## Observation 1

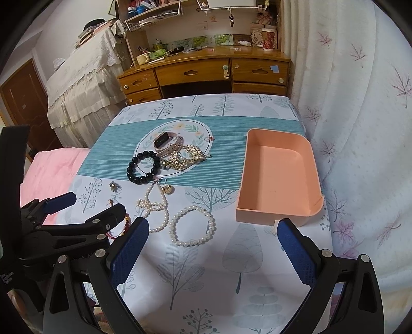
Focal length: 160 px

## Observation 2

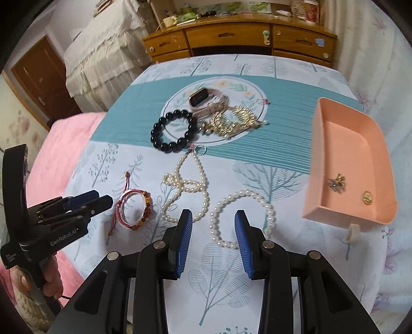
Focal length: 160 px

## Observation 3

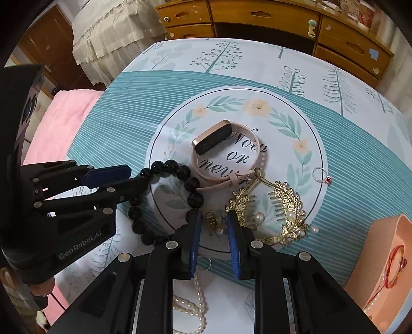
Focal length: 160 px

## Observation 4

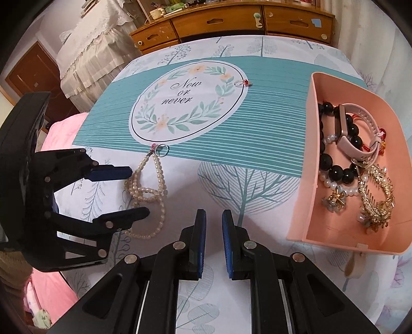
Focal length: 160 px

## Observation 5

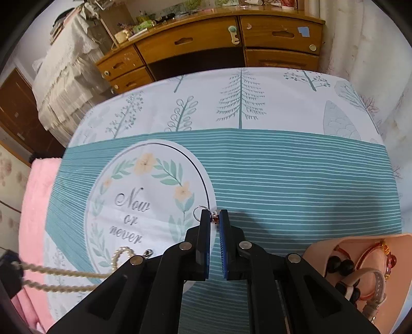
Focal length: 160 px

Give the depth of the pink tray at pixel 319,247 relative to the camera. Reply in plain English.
Somewhere near 8.8 cm.
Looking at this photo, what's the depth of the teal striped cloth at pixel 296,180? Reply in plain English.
That's 13.6 cm.
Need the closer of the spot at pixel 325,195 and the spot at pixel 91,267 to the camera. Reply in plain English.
Pretty sure it's the spot at pixel 325,195.
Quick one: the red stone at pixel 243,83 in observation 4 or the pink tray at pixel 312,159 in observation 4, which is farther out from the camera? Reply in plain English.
The farther one is the red stone.
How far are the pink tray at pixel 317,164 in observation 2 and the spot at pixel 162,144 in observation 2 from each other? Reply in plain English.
They're about 22.0 cm apart.
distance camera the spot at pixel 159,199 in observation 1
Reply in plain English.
The spot at pixel 159,199 in observation 1 sits about 28.8 cm away.
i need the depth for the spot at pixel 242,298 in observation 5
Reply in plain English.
That's 10.5 cm.
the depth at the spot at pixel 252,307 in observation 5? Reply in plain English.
Roughly 4.4 cm.
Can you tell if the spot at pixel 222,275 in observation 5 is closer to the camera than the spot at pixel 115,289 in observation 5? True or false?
False.
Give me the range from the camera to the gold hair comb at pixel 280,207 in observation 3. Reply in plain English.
13.5 cm from the camera.
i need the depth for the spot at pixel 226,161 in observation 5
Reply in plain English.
I'd estimate 16.1 cm.
